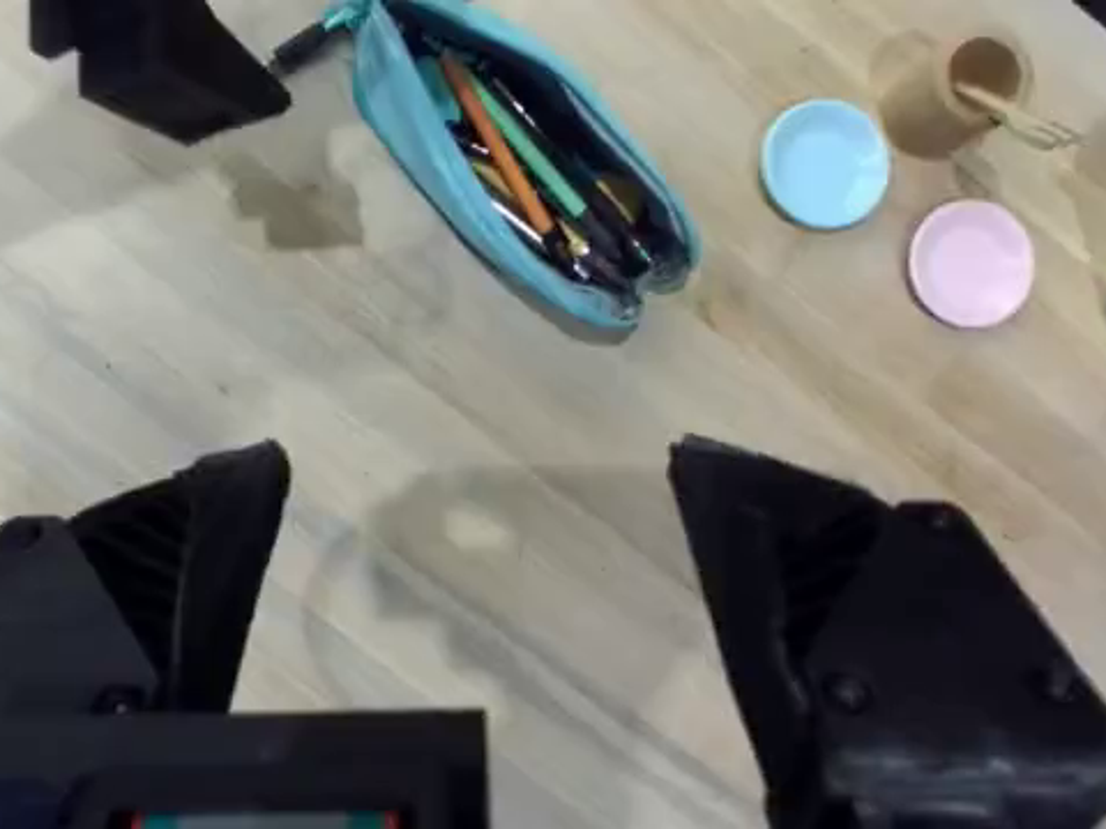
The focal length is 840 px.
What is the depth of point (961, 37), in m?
0.48
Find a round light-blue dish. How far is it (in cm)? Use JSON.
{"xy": [826, 162], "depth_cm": 51.8}
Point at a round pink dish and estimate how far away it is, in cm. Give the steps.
Location: (971, 259)
Opposite edges: (970, 199), (970, 328)
Apparent size = 328 - 199 = 129 px
Real size ≈ 8.0 cm
Depth = focal length × real size / apparent size = 840 × 8.0 / 129 = 52.1 cm
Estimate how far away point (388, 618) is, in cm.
50.2
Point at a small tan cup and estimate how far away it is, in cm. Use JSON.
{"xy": [948, 90], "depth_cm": 47.4}
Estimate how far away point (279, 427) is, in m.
0.50
